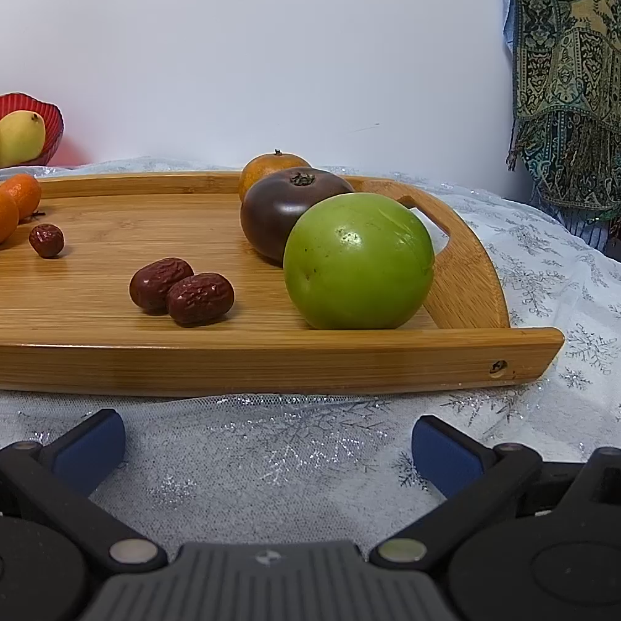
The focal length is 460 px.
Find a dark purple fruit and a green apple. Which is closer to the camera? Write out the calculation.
Dark purple fruit: pixel (280, 197), depth ≈ 23.5 cm
Green apple: pixel (359, 253), depth ≈ 15.8 cm
Depths: 15.8 < 23.5
Closer: green apple
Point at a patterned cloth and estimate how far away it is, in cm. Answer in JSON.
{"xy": [613, 83], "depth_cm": 50.1}
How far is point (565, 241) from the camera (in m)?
0.400
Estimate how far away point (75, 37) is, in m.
0.584
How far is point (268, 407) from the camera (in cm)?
16.1
